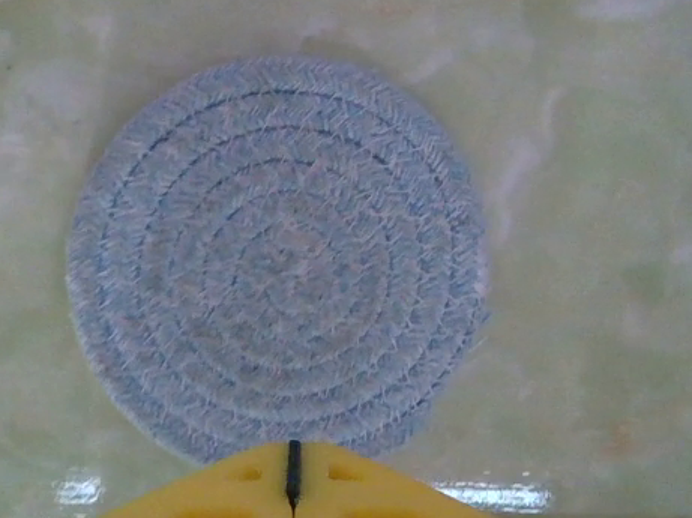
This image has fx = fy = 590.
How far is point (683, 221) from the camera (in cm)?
15.9
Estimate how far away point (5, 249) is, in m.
0.140
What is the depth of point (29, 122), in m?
0.134
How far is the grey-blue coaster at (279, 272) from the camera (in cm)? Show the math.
Actual span: about 10.4 cm
Edges: (67, 265), (484, 250)
Span in pixels = sqrt((484 - 67)^2 + (265 - 250)^2) = 417 px
Depth = focal length * actual span / span in pixels = 590 * 10.4 / 417 = 14.7 cm
